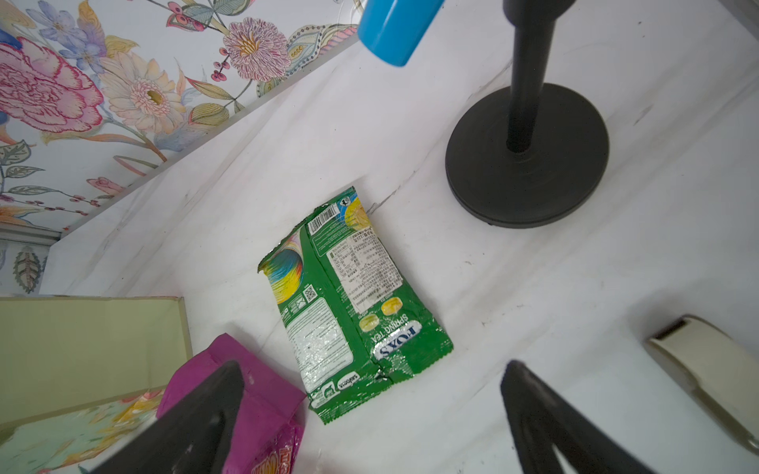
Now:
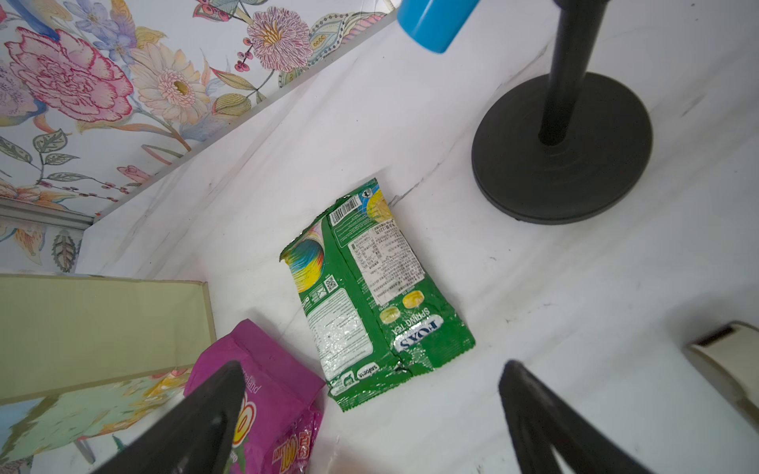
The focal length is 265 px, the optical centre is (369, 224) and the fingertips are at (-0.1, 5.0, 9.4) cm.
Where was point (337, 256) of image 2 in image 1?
[316, 265]
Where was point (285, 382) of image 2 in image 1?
[264, 397]
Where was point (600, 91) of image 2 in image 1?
[560, 100]
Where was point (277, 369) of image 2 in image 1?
[256, 384]
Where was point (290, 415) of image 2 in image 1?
[270, 431]
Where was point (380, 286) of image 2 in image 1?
[358, 294]
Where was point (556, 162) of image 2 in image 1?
[523, 168]
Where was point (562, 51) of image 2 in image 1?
[520, 64]
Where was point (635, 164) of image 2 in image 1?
[595, 169]
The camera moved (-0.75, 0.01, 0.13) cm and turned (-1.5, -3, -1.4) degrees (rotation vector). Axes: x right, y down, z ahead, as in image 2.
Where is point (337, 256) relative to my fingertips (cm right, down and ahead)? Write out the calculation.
In image 1: (316, 265)
Lens distortion: small
With the camera's turn undone = (316, 265) rotated by (1.5, 3, 1.4) degrees = (330, 256)
Parallax in x = 330 - 337 = -7 px, too small to triangulate
Depth ≈ 24.6 cm
Right of the camera ≈ -3.0 cm
Down from the camera ≈ 2.7 cm
From the fingertips = (right, down, depth) - fingertips = (-3.0, 2.7, 24.6) - (-0.1, 5.0, 9.4) = (-2.9, -2.3, 15.2) cm
Is that point where the fingertips would close? no
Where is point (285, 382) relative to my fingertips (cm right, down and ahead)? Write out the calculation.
In image 1: (264, 397)
Lens distortion: small
With the camera's turn undone = (264, 397) rotated by (1.5, 3, 1.4) degrees = (277, 382)
Parallax in x = 277 - 285 = -8 px, too small to triangulate
Depth ≈ 24.6 cm
Right of the camera ≈ -7.8 cm
Down from the camera ≈ 13.8 cm
From the fingertips = (right, down, depth) - fingertips = (-7.8, 13.8, 24.6) - (-0.1, 5.0, 9.4) = (-7.7, 8.8, 15.2) cm
Is that point where the fingertips would close? no
